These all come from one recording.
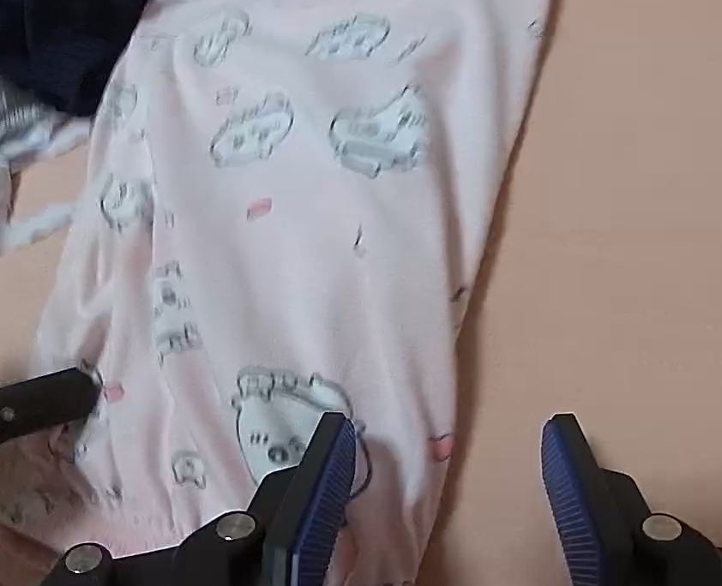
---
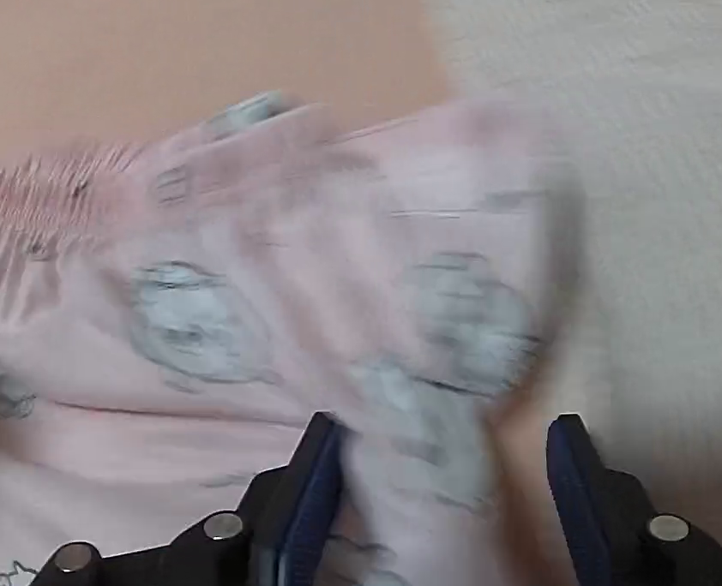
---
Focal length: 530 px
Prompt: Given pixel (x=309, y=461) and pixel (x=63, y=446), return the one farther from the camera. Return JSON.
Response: {"answer": "pixel (x=63, y=446)"}

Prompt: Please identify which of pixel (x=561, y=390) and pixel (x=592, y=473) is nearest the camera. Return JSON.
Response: {"answer": "pixel (x=592, y=473)"}

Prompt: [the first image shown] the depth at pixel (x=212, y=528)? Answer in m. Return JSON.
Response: {"answer_m": 0.080}

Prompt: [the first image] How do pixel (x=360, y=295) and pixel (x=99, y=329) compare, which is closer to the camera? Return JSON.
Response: {"answer": "pixel (x=360, y=295)"}

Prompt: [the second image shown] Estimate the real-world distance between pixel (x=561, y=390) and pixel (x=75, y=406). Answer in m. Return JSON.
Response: {"answer_m": 0.131}

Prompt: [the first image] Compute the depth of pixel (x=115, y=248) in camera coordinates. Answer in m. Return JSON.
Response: {"answer_m": 0.190}

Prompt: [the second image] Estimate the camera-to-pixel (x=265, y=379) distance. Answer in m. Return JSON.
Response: {"answer_m": 0.119}

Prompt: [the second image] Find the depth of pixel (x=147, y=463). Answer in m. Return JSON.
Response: {"answer_m": 0.122}

